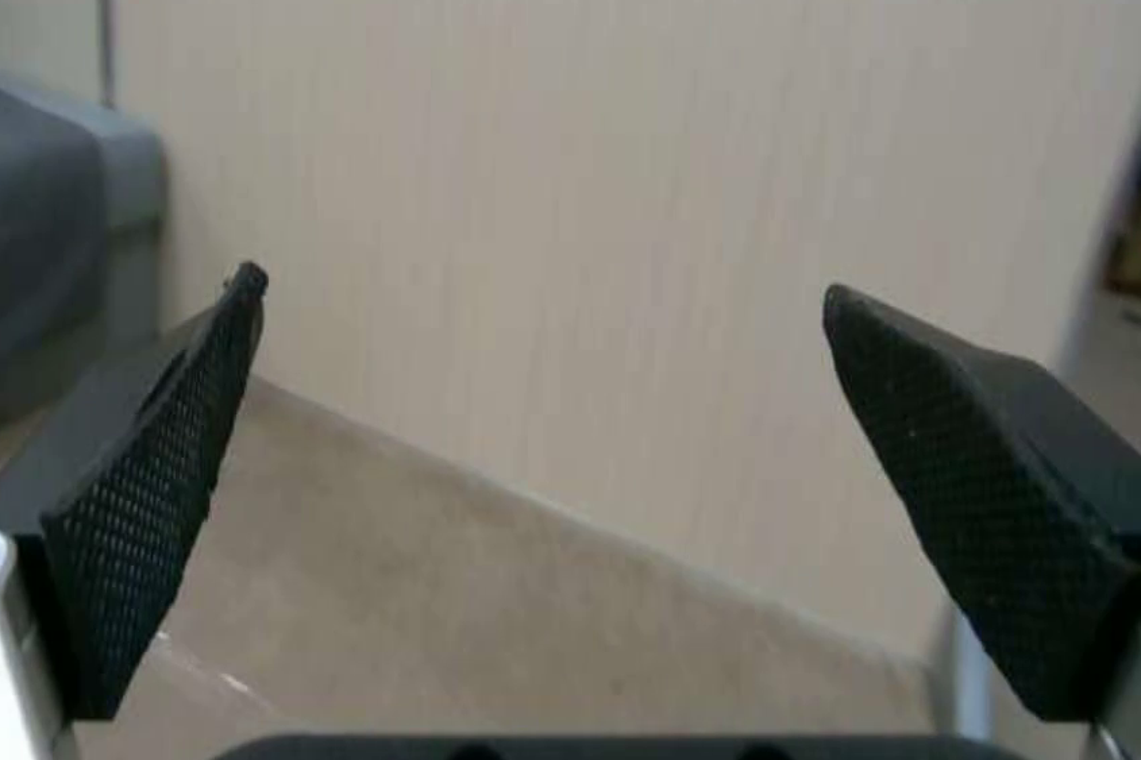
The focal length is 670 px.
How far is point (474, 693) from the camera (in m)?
0.69
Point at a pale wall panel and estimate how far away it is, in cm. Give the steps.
Position in the image: (604, 169)
Edges: (177, 245), (1097, 245)
Size in the image = 1097 - 177 = 920 px
Actual size ≈ 121.9 cm
Distance from the camera = focal length * actual size / size in the image = 670 * 121.9 / 920 = 88.8 cm
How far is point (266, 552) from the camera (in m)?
0.80
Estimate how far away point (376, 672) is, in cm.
69.4
